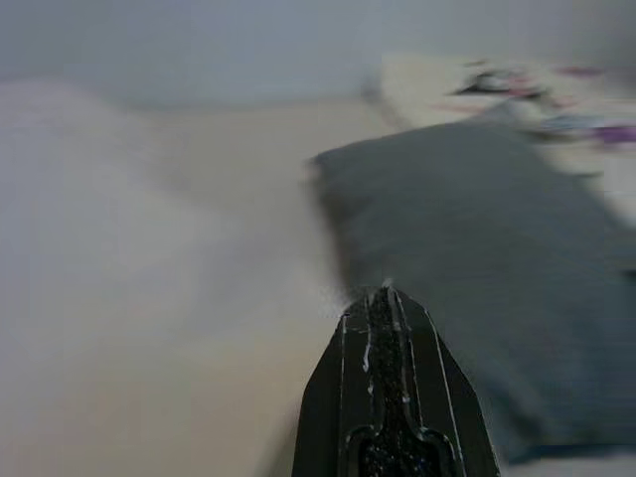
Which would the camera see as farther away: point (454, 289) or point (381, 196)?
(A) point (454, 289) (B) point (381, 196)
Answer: B
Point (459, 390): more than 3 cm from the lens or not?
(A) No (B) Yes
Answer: B
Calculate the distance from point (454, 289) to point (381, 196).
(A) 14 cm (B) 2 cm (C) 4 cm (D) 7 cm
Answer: A
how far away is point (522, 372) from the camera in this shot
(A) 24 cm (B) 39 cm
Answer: A
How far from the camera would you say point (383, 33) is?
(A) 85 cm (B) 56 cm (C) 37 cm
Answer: A
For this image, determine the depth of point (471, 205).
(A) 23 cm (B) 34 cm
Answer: B
